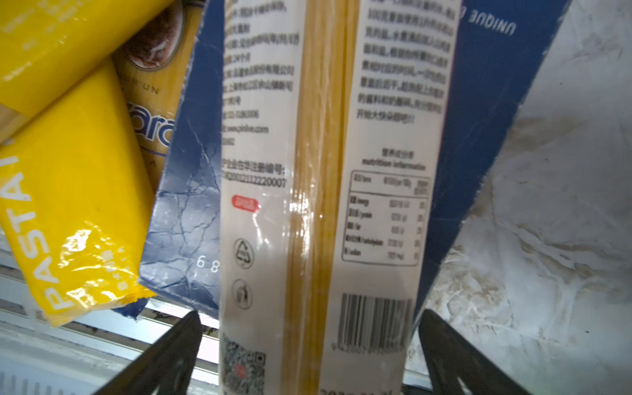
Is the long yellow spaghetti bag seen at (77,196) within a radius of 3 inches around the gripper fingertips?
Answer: no
